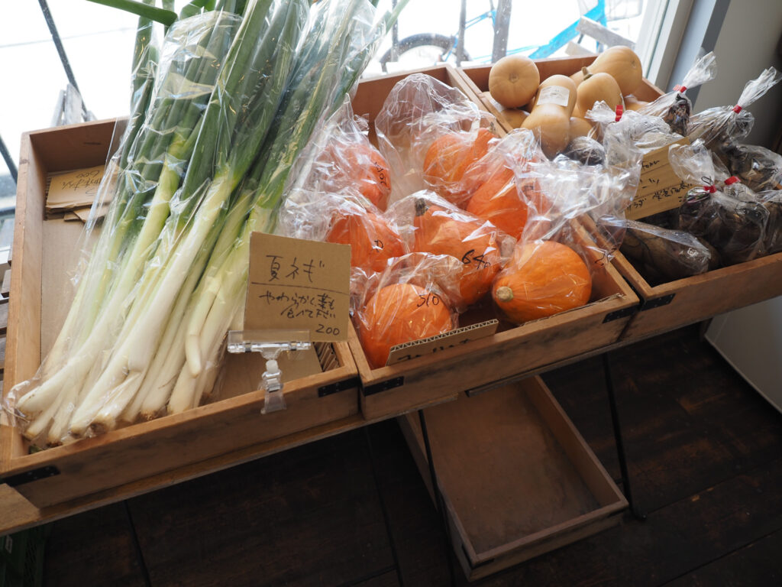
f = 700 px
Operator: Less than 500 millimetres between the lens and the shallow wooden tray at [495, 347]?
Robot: No.
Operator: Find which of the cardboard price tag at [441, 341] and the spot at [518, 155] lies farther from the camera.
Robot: The spot at [518, 155].
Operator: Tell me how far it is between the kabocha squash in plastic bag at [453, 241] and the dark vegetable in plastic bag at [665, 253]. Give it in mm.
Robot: 318 millimetres.
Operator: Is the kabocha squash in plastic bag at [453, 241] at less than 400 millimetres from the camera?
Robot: No.
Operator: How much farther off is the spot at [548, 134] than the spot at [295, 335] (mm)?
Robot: 354 millimetres.
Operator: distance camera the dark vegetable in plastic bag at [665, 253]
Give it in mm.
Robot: 1030 millimetres.
